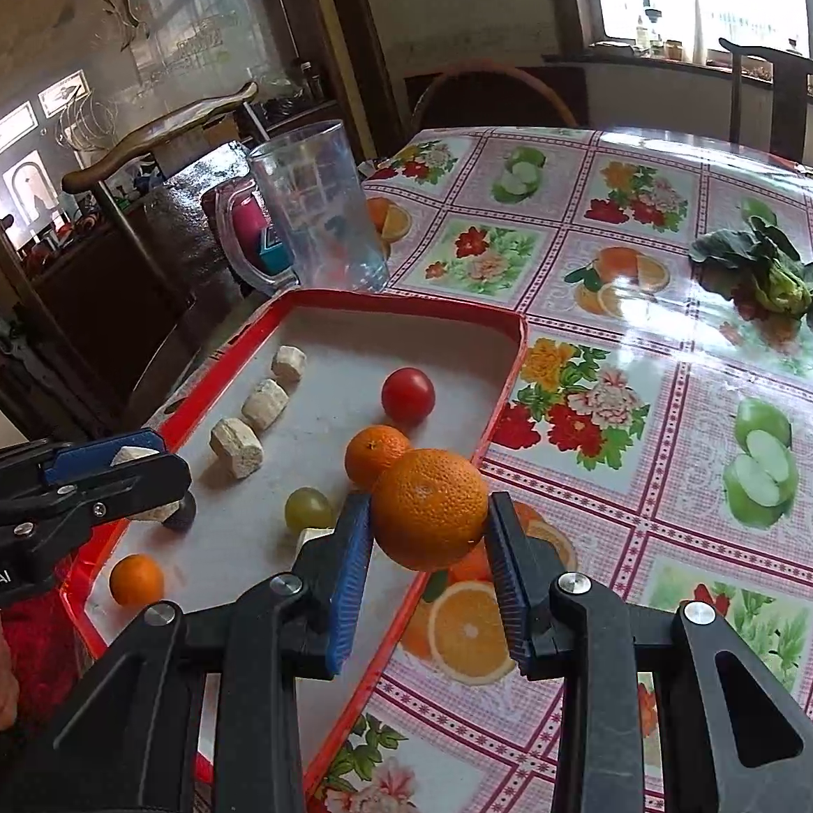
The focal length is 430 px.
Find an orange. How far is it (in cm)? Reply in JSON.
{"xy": [430, 509], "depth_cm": 10.8}
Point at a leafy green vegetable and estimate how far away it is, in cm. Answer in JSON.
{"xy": [785, 282], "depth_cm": 22.3}
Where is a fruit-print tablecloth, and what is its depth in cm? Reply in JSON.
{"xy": [694, 471], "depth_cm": 19.3}
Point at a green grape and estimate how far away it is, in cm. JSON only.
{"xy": [308, 509], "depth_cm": 20.4}
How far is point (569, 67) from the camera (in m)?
1.162
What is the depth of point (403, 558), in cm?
11.1
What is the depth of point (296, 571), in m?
0.086
